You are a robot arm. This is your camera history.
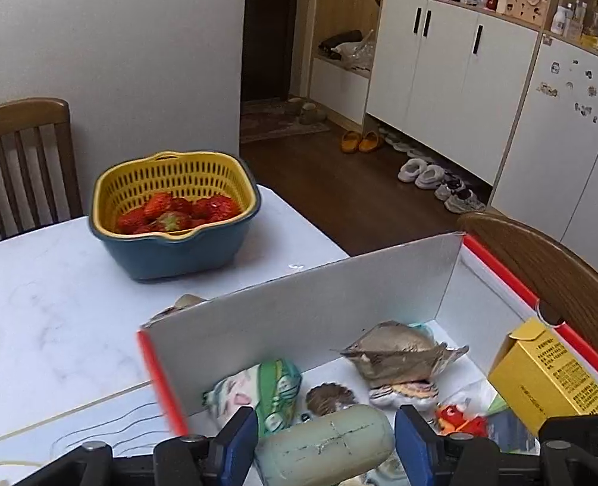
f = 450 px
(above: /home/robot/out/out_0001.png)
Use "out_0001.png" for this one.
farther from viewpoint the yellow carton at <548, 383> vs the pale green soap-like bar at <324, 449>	the yellow carton
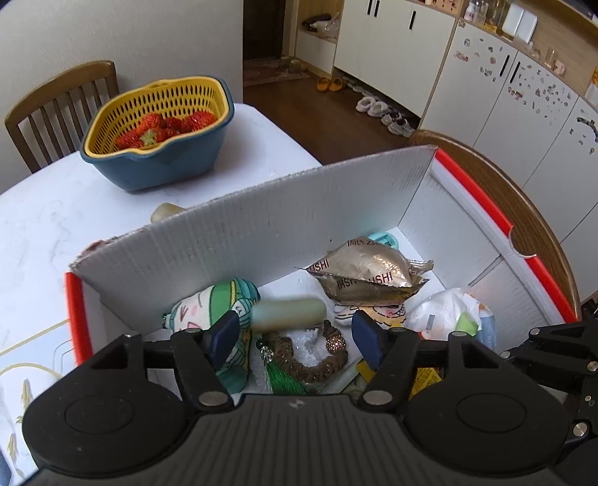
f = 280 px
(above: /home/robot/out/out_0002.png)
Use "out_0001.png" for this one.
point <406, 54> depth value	2214 millimetres
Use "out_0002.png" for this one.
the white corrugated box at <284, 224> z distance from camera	191 millimetres
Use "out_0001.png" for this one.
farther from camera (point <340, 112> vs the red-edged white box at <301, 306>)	point <340, 112>
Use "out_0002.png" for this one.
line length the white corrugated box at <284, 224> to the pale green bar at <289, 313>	60 millimetres
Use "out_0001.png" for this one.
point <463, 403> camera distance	325 millimetres
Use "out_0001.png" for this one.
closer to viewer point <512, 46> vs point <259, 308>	point <259, 308>
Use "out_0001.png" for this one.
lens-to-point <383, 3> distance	2236 millimetres
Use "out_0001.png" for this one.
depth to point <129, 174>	510 millimetres
